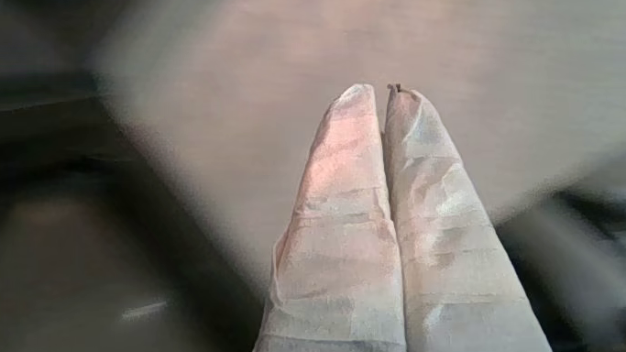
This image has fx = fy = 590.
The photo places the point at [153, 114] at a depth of 38.4 centimeters.
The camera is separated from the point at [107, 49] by 38.4 centimeters.
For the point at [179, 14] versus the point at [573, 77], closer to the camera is the point at [573, 77].
